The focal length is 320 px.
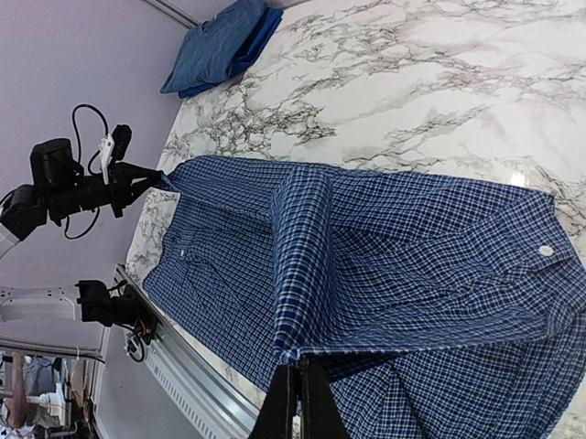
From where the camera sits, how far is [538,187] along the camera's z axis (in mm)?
228

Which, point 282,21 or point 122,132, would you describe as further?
point 282,21

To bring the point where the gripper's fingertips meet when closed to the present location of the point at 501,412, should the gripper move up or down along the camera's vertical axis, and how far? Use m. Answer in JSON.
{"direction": "down", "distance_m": 0.113}

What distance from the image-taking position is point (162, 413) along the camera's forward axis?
0.509m

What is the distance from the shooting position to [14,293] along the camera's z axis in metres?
0.451

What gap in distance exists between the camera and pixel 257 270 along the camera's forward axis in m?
0.419

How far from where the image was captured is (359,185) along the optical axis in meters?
0.351

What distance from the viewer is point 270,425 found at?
61 millimetres

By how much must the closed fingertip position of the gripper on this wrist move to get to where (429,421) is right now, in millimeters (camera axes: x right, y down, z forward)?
(130, 133, 131)

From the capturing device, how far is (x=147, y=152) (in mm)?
793

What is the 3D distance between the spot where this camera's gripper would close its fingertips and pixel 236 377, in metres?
0.370

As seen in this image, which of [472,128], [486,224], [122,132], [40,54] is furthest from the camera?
[40,54]

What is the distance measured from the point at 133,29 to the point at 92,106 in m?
0.246

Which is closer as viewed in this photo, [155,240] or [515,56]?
[515,56]

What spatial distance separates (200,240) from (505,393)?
0.466m

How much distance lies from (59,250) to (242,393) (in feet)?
2.053

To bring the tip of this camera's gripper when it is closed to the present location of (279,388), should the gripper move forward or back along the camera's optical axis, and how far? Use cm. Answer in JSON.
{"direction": "back", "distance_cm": 1.8}

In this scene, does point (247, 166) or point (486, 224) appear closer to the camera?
point (486, 224)

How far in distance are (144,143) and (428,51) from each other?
0.716m

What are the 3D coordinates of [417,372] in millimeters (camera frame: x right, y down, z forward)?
(124, 146, 254)

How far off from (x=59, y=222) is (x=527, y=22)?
2.427ft

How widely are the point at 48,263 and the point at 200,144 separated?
1.720 ft

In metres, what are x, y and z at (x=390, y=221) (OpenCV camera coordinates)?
(0.107, 0.005, 0.309)

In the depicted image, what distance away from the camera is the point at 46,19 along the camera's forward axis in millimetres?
512

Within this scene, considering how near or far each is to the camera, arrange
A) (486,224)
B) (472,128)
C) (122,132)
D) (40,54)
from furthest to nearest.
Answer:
(40,54) > (122,132) > (472,128) > (486,224)

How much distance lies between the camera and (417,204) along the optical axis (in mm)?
298

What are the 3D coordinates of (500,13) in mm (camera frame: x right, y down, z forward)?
(274, -261, 278)
